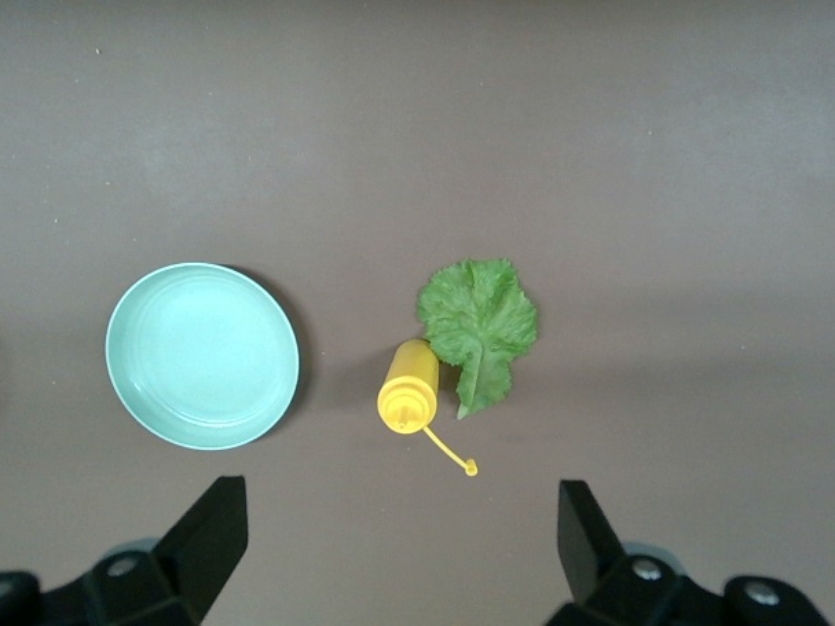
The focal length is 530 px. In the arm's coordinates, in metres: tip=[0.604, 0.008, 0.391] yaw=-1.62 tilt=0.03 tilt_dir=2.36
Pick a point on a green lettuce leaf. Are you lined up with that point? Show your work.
Green lettuce leaf: pixel (478, 322)
Spot straight below the gripper: (435, 304)
Offset right in the picture: about 0.042 m
Offset up in the picture: about -0.019 m
Picture right, in the arm's axes = (cos(yaw), sin(yaw)) = (cos(-1.62), sin(-1.62)) = (-0.049, -0.999)
Picture up, in the arm's axes = (-sin(yaw), cos(yaw)) = (0.999, -0.049)
Move = offset right * picture right + offset up * picture up = 0.042 * (-0.049, -0.999) + (-0.019) * (0.999, -0.049) = (-0.021, -0.041) m
New position = tip + move = (0.604, 0.008) + (-0.021, -0.041) = (0.583, -0.033) m
Distance to move = sqrt((-0.021)^2 + (-0.041)^2) = 0.046 m
Lined up (within 0.02 m)? 0.046 >= 0.02, so no
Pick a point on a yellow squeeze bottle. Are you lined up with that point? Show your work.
Yellow squeeze bottle: pixel (409, 385)
Spot straight below the gripper: (435, 304)
Offset right in the picture: about -0.019 m
Offset up in the picture: about -0.045 m
Picture right, in the arm's axes = (cos(yaw), sin(yaw)) = (cos(-1.62), sin(-1.62)) = (-0.049, -0.999)
Picture up, in the arm's axes = (-sin(yaw), cos(yaw)) = (0.999, -0.049)
Move = offset right * picture right + offset up * picture up = -0.019 * (-0.049, -0.999) + (-0.045) * (0.999, -0.049) = (-0.044, 0.021) m
New position = tip + move = (0.604, 0.008) + (-0.044, 0.021) = (0.560, 0.029) m
Distance to move = sqrt((-0.044)^2 + 0.021^2) = 0.049 m
Lined up (within 0.02 m)? 0.049 >= 0.02, so no
